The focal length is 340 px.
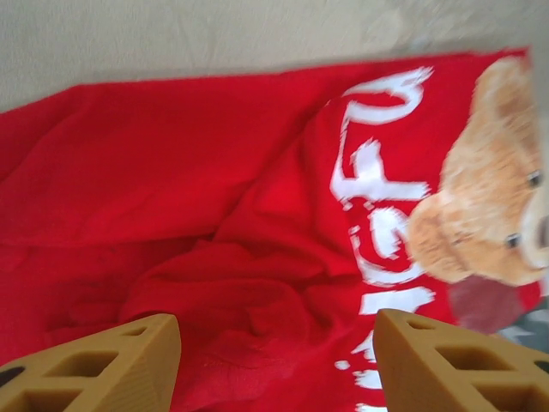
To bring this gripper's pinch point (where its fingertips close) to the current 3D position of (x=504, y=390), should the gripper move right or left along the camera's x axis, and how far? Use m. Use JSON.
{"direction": "right", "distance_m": 0.040}

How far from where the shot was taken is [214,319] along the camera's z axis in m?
0.137

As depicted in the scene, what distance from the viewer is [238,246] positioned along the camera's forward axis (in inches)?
6.62

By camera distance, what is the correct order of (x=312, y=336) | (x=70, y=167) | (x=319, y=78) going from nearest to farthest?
(x=312, y=336)
(x=70, y=167)
(x=319, y=78)

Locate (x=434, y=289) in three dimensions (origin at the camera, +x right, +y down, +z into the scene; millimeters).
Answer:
(93, 49, 189)

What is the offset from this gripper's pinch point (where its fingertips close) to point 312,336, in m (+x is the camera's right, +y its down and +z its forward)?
(0.016, 0.019, 0.039)

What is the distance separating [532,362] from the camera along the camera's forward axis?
62 mm

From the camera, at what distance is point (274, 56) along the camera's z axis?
0.185 m

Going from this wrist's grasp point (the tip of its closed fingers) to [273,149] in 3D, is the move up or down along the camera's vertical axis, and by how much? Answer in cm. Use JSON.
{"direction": "up", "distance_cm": 6.4}

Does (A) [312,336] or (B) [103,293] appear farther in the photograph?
(B) [103,293]

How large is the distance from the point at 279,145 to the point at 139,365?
0.441ft

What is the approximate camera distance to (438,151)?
18.7cm

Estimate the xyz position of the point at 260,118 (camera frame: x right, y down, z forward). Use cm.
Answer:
(-0.6, -4.5, 17.9)

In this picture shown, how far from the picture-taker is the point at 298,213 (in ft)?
0.597

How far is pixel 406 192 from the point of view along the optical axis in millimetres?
188

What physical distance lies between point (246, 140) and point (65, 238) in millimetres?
100

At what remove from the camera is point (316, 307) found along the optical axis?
0.151 m

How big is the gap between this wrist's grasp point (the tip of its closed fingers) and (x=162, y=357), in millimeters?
30

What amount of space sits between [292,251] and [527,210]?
144mm

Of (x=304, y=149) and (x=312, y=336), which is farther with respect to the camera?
(x=304, y=149)

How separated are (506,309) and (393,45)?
168mm

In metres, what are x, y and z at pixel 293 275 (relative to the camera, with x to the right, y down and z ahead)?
(0.011, 0.035, 0.164)

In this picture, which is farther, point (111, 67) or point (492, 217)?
point (492, 217)

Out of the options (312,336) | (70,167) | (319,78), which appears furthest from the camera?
(319,78)

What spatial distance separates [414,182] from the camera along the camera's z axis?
7.39 inches

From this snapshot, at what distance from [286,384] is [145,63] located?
0.619 feet

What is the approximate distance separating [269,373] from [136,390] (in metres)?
0.059
